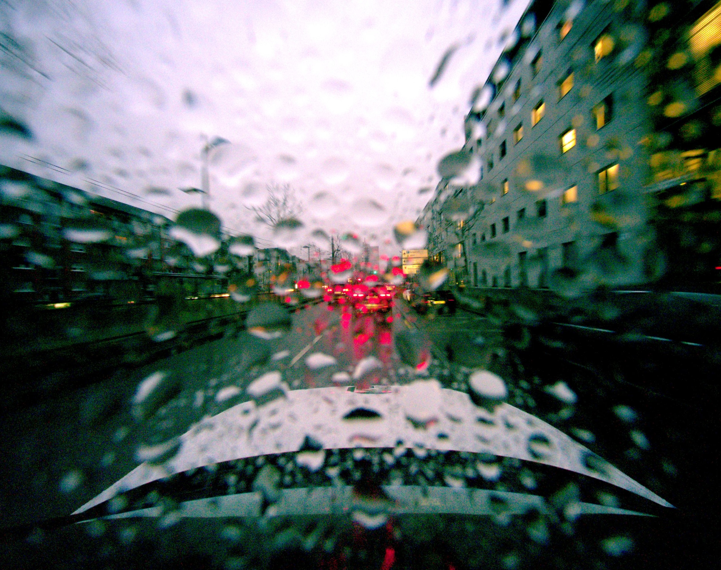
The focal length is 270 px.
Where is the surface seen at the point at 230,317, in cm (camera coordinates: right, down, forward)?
(-510, 127, 1020)

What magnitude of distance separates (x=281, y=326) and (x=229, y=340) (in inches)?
96.7

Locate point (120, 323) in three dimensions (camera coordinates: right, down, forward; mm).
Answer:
(-5379, 864, 5910)

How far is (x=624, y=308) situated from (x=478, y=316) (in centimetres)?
823

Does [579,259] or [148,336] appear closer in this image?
[148,336]

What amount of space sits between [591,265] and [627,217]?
3148 mm

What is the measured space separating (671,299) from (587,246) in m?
16.9

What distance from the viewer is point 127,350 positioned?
5.79 meters

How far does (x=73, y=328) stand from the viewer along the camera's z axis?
493 centimetres

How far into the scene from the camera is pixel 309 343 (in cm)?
716

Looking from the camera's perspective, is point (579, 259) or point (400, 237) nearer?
point (579, 259)

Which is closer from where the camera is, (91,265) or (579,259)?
(579,259)

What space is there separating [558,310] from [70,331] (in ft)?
26.3

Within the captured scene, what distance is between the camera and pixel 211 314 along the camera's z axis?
29.5 feet

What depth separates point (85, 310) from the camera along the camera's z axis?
5186 mm

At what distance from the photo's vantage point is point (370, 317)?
11.5 meters

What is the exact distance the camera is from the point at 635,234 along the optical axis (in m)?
12.6

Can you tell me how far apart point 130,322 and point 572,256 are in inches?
847

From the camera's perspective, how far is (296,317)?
1259cm

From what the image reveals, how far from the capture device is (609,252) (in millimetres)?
14702

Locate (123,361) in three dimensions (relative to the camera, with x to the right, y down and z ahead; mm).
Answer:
(-4654, 1489, 5178)

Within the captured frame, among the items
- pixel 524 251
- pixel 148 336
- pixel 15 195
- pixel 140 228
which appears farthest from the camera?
pixel 140 228

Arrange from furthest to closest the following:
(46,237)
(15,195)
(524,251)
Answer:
(46,237) > (524,251) > (15,195)
